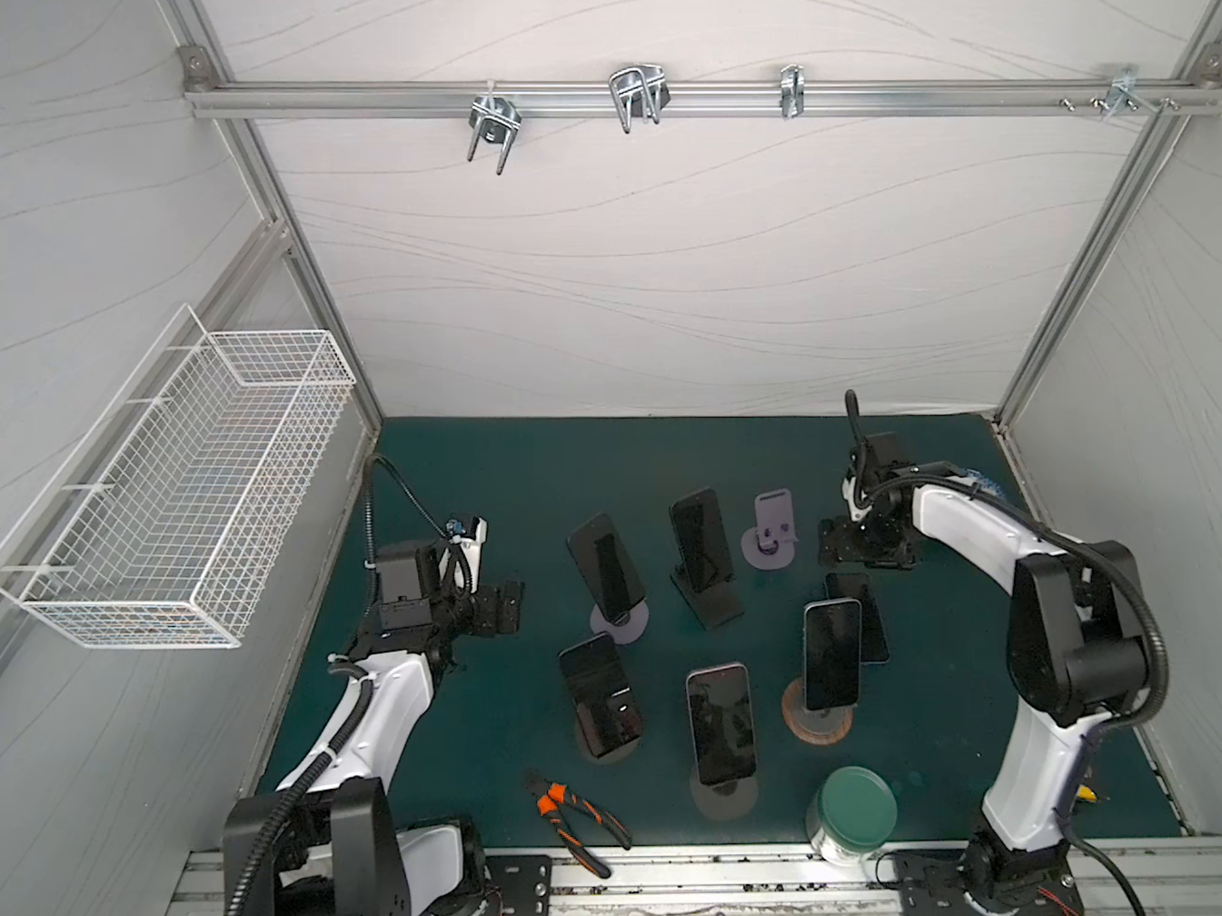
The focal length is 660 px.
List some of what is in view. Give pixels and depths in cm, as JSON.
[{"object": "orange black pliers", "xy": [553, 798], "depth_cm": 81.0}, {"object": "lilac phone stand", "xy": [770, 544], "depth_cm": 100.7}, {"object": "green lid jar", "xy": [853, 807], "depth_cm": 71.4}, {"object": "black square phone stand", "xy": [714, 599], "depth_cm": 99.3}]
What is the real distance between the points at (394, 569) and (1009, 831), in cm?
65.9
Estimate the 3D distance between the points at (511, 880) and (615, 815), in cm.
13.3
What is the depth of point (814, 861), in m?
0.788
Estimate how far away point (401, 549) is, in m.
0.693
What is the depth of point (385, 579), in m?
0.675
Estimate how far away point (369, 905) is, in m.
0.410
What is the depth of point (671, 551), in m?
0.919
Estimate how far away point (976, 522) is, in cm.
62.9
